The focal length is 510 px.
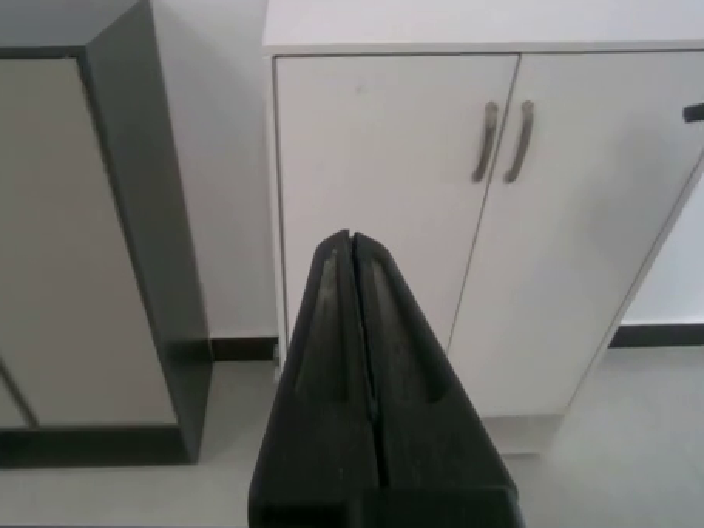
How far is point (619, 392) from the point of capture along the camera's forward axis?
1107 mm

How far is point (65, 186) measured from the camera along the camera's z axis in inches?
21.37

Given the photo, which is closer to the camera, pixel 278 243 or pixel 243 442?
pixel 278 243

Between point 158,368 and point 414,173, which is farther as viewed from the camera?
point 158,368

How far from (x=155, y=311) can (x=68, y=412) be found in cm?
28.9

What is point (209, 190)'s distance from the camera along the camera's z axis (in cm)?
86.8

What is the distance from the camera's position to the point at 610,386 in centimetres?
111.8

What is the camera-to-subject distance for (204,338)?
102.1cm

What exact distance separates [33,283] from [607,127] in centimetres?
69.4

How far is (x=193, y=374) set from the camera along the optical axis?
0.92 m

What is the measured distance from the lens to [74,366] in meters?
0.73

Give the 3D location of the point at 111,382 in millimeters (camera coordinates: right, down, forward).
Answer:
(-367, 180, 758)

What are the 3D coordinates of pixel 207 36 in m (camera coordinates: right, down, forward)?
(-0.205, -0.322, 0.719)

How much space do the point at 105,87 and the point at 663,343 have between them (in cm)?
122.8

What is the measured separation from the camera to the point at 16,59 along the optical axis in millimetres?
461

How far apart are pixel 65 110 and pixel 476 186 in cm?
44.0

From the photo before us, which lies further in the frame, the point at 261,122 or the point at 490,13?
the point at 261,122

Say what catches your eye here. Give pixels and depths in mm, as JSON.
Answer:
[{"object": "dark cabinet", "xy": [148, 218], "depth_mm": 658}]
